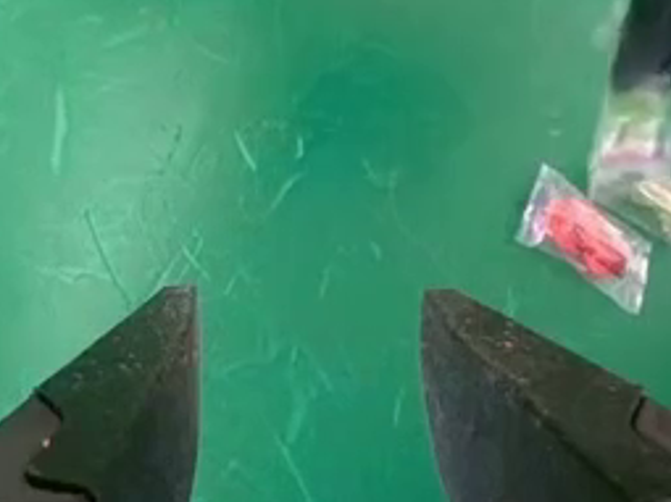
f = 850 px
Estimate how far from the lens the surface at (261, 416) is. approximately 34.0 cm
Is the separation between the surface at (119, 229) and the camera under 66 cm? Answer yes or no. yes
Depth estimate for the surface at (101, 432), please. approximately 6.8 cm
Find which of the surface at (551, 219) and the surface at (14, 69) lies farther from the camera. the surface at (551, 219)
